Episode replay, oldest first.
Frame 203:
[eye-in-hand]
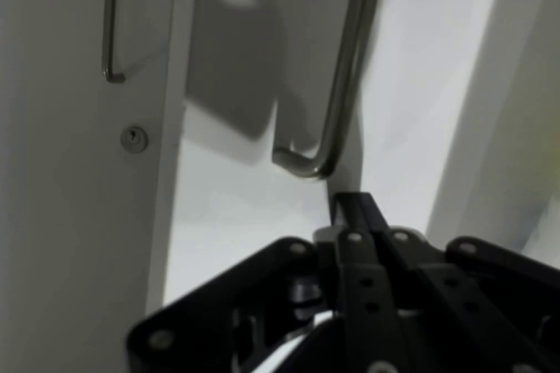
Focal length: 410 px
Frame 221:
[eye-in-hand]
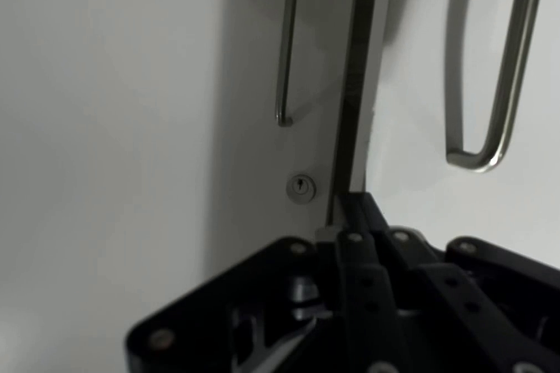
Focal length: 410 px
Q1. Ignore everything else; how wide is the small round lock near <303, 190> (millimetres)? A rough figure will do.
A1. approx. 24 millimeters

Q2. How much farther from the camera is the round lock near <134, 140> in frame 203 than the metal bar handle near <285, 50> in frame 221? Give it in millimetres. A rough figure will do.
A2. 68 millimeters

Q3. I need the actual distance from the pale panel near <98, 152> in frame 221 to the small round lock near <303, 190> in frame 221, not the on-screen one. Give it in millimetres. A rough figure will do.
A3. approx. 185 millimeters

